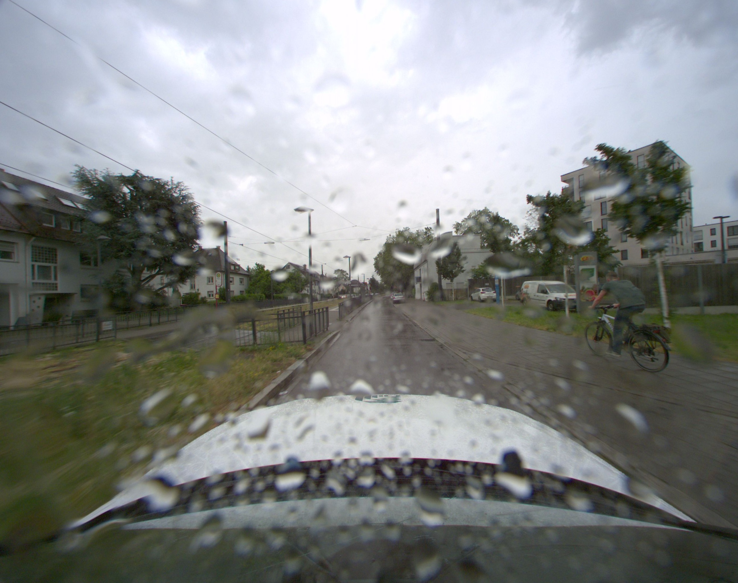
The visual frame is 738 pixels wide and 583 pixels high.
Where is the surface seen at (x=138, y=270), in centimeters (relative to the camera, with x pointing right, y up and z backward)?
(-2069, 166, -2424)

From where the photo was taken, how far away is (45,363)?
7.56 meters

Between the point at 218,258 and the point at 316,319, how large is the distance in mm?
57516

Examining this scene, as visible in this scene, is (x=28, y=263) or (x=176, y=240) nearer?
(x=28, y=263)

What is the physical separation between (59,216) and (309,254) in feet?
85.4

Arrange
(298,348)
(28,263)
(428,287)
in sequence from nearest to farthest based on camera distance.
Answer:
1. (298,348)
2. (28,263)
3. (428,287)

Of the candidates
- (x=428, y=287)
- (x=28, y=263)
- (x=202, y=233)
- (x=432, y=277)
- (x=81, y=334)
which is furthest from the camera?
(x=432, y=277)

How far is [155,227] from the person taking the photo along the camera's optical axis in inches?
867

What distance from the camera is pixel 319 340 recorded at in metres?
8.18

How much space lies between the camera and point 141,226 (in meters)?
21.6

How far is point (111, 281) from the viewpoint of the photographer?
857 inches

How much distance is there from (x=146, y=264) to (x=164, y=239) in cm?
365

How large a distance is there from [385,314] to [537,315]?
30.7 ft

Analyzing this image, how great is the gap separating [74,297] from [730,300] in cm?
4217

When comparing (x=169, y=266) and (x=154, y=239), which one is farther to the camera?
(x=169, y=266)

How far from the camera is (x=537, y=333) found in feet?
28.1

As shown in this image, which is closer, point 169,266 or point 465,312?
point 465,312

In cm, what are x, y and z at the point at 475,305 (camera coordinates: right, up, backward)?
(811, -127, -2203)

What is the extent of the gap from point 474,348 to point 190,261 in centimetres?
2796

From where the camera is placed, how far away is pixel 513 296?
31884 mm

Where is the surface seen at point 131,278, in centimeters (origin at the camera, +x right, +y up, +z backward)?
(-2024, 94, -2302)

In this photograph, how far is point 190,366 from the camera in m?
5.08

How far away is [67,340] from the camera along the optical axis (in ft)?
37.8
